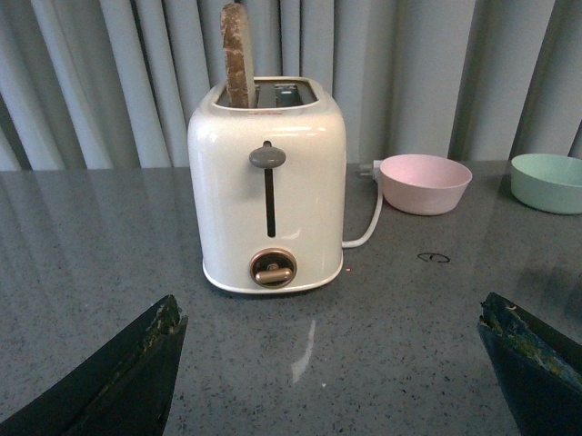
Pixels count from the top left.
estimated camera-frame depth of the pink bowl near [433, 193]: 431 millimetres
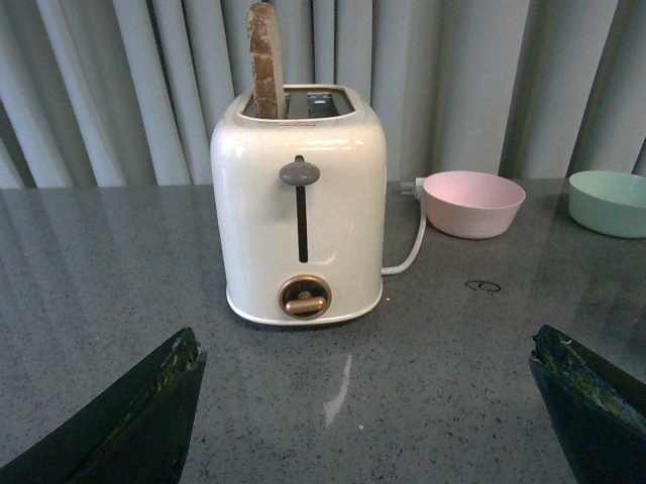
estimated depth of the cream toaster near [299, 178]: 229 millimetres
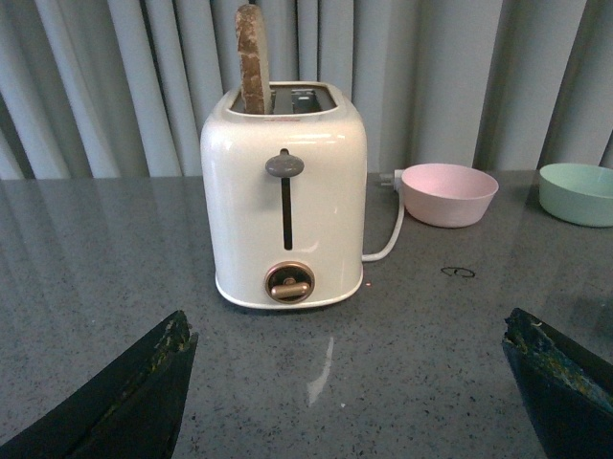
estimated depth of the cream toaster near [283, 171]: 225 millimetres
